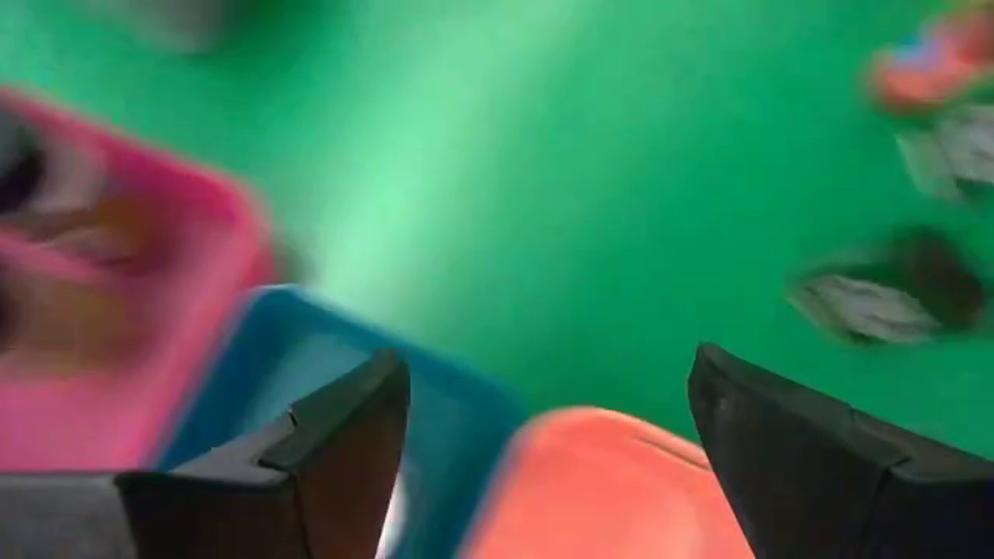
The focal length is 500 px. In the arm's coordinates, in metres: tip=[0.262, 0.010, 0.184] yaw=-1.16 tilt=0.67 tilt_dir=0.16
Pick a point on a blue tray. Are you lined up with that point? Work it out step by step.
Blue tray: pixel (298, 343)
Going straight down, the gripper lands at: (459, 410)
Offset right in the picture ≈ -0.085 m
Offset up in the picture ≈ 0.032 m
Picture right, in the arm's axes = (cos(yaw), sin(yaw)) = (cos(-1.16), sin(-1.16)) = (0.399, -0.917)
Picture up, in the arm's axes = (-sin(yaw), cos(yaw)) = (0.917, 0.399)
Move = offset right × picture right + offset up × picture up = -0.085 × (0.399, -0.917) + 0.032 × (0.917, 0.399) = (-0.005, 0.091) m
Target = tip + move = (0.262, 0.010) + (-0.005, 0.091) = (0.257, 0.101) m
Distance to move = √((-0.005)² + 0.091²) = 0.091 m
Lined up (within 0.02 m)? 0.091 ≥ 0.02, so no
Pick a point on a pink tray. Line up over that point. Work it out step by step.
Pink tray: pixel (84, 421)
Going straight down, the gripper lands at: (459, 410)
Offset right in the picture ≈ -0.179 m
Offset up in the picture ≈ -0.008 m
Picture right, in the arm's axes = (cos(yaw), sin(yaw)) = (cos(-1.16), sin(-1.16)) = (0.399, -0.917)
Picture up, in the arm's axes = (-sin(yaw), cos(yaw)) = (0.917, 0.399)
Move = offset right × picture right + offset up × picture up = -0.179 × (0.399, -0.917) + (-0.008) × (0.917, 0.399) = (-0.079, 0.161) m
Target = tip + move = (0.262, 0.010) + (-0.079, 0.161) = (0.183, 0.171) m
Distance to move = √((-0.079)² + 0.161²) = 0.179 m
Lined up to begin with (within 0.02 m)? 0.179 ≥ 0.02, so no
